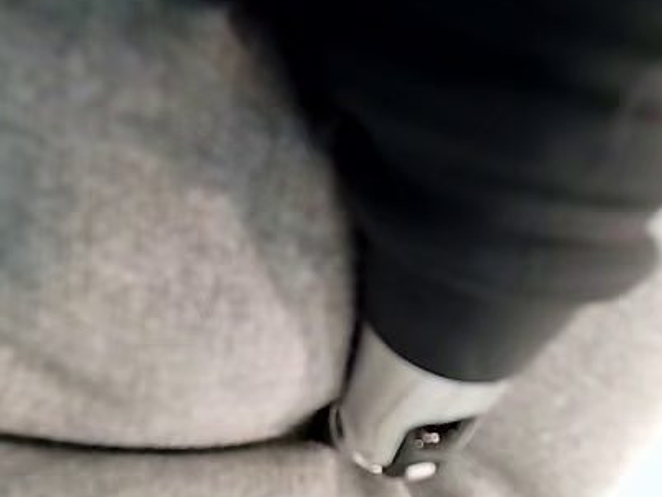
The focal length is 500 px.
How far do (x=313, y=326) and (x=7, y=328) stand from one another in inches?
1.66

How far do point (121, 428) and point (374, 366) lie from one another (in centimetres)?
4.1

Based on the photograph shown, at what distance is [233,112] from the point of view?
6.4 centimetres

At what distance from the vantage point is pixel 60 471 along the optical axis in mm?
68

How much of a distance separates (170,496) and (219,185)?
48mm

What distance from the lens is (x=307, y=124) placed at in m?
0.069

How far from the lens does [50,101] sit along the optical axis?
0.057 meters

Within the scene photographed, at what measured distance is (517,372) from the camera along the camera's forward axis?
0.078 m

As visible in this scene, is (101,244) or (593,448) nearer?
(101,244)

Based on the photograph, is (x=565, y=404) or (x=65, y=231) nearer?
(x=65, y=231)

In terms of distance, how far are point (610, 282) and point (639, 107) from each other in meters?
0.024

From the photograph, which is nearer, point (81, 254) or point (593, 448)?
point (81, 254)

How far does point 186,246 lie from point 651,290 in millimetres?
71

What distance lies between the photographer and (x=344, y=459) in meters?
0.093

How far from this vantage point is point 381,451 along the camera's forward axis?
0.090 metres

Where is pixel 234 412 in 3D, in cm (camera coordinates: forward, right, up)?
(7.7, -1.6, -2.6)

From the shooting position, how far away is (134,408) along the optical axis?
0.071 metres

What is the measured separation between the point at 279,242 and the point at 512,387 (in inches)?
2.06

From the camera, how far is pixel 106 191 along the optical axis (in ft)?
0.198

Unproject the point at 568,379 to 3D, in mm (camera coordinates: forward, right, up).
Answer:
(89, 43, -24)

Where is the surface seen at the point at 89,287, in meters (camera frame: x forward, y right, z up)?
(0.063, -0.031, -0.005)
